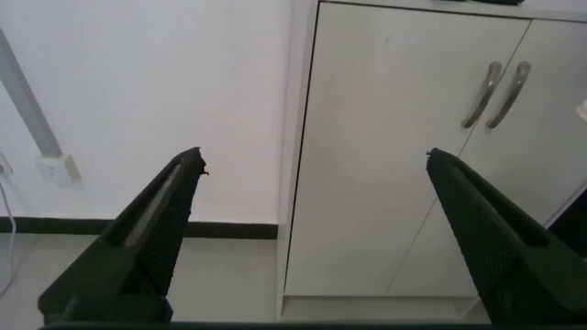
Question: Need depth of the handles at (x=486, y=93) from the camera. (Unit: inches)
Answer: 14.3 in.

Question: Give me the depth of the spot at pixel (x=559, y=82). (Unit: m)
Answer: 0.374 m.

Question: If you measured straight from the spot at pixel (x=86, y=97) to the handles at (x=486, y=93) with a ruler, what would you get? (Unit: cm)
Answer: 72.0 cm.

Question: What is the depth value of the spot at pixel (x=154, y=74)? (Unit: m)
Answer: 0.596 m.

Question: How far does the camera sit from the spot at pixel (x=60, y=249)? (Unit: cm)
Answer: 80.7 cm.

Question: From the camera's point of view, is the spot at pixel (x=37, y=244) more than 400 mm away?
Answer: Yes.

